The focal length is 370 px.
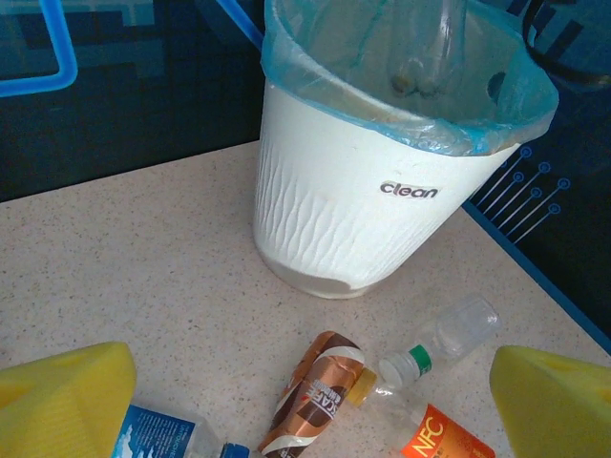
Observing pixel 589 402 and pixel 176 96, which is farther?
pixel 176 96

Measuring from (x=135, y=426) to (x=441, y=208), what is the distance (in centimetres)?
32.6

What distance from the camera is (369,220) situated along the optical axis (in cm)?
34.2

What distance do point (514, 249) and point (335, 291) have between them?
0.370 metres

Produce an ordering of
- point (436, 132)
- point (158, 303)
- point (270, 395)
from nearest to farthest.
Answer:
point (436, 132), point (270, 395), point (158, 303)

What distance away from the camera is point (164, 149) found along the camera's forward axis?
55.2 cm

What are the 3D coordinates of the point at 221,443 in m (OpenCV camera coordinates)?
(-0.077, 0.197, 0.337)

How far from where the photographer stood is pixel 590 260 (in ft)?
1.835

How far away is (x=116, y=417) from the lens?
0.287 ft

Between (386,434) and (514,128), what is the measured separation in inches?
13.21

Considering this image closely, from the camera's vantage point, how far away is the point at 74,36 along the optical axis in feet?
1.250

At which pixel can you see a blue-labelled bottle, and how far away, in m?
[153,434], 0.309 m

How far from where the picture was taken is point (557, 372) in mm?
73

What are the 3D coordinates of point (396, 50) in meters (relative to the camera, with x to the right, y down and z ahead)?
(0.110, -0.216, 0.447)

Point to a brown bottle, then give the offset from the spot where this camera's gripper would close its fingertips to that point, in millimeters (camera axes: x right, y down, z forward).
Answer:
(320,396), offset (13, 128, 265)

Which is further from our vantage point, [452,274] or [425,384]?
[452,274]

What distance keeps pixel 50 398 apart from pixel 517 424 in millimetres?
95

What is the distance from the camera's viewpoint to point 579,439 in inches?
2.50

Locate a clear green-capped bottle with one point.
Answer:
[449, 334]

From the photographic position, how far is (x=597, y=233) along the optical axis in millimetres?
541

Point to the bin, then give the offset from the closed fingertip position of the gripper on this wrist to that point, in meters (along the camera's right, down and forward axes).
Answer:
(344,219), offset (0.035, -0.042, 0.256)
